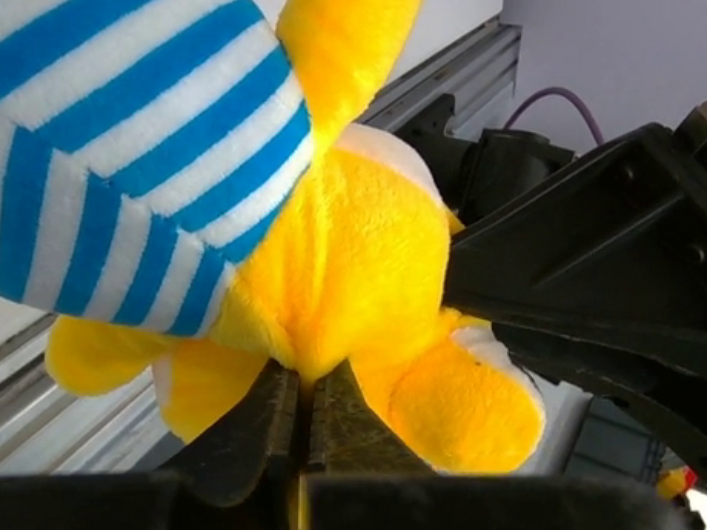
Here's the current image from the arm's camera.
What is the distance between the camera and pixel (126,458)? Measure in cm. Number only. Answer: 35
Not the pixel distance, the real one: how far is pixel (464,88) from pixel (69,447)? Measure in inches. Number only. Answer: 20
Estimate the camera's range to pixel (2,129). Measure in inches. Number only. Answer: 4
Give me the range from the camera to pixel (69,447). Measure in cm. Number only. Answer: 31
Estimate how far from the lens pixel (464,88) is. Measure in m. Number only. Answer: 0.65
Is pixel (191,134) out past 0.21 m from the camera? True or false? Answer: False.
